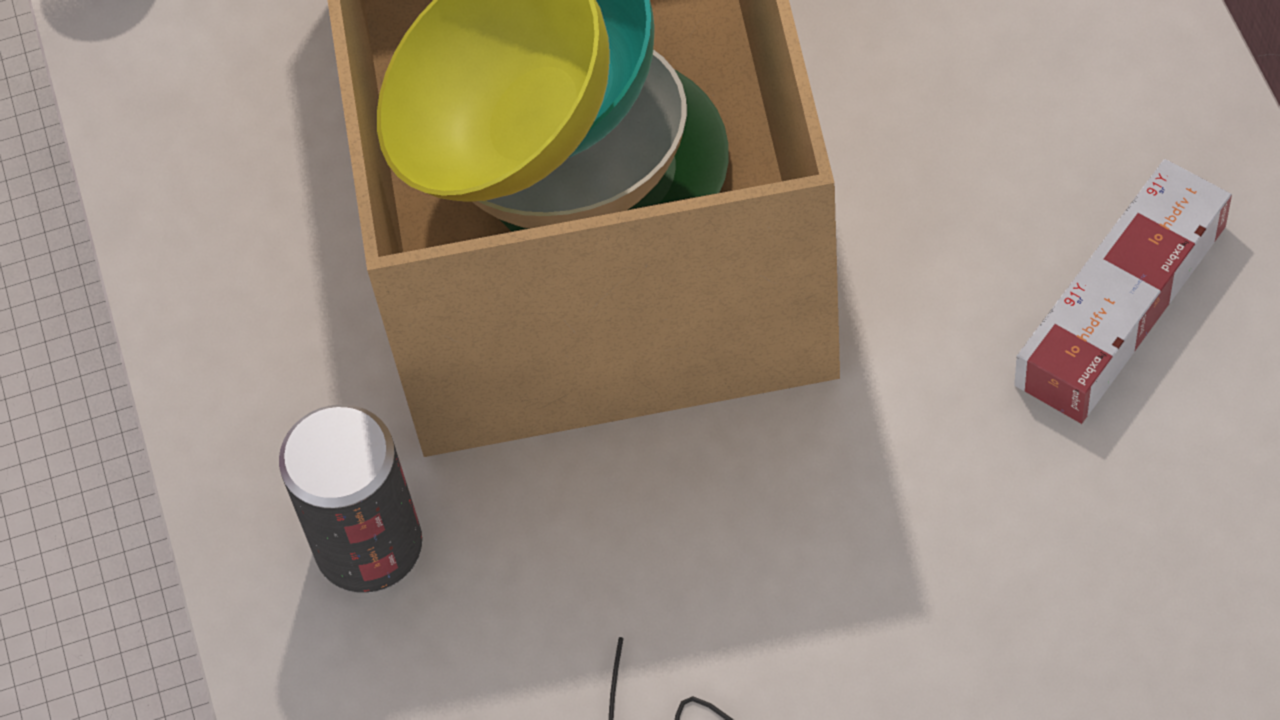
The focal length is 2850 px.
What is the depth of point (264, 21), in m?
1.922
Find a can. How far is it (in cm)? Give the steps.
Position in the image: (351, 497)
Endpoints: (298, 516), (405, 480)
Size in the image = √((405 - 298)² + (516 - 480)²) = 113 px
Real size ≈ 6.4 cm
Distance = focal length × real size / size in the image = 2850 × 6.4 / 113 = 161.4 cm
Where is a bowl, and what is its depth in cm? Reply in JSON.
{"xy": [491, 94], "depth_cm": 171.6}
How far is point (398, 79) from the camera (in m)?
1.706
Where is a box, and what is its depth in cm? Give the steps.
Position in the image: (1122, 291)
Endpoints: (1041, 400), (1203, 179)
Size in the image = √((1203 - 1041)² + (400 - 179)²) = 274 px
Real size ≈ 17.5 cm
Distance = focal length × real size / size in the image = 2850 × 17.5 / 274 = 182.0 cm
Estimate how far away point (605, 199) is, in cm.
176.4
